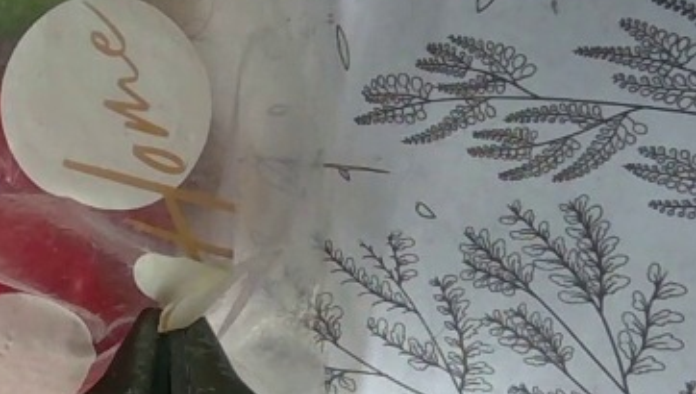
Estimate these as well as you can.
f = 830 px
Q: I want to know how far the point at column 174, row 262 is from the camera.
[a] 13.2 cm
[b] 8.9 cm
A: a
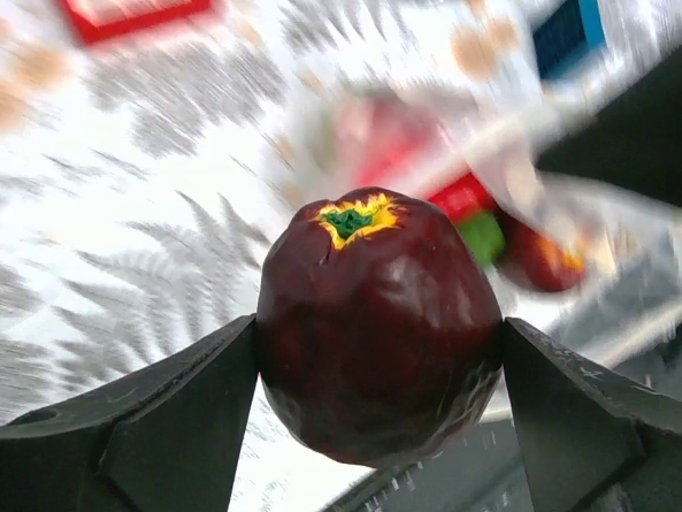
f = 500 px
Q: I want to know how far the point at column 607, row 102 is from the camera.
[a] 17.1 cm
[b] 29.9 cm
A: a
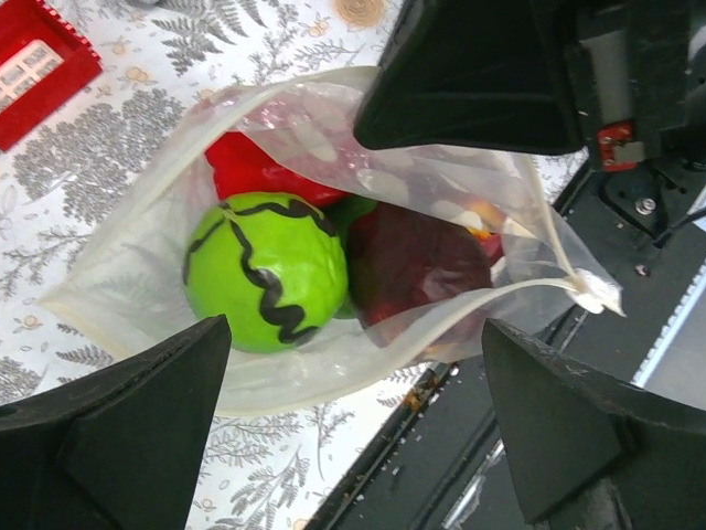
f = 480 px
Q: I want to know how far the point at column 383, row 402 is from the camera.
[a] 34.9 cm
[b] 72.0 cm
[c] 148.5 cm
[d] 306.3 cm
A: a
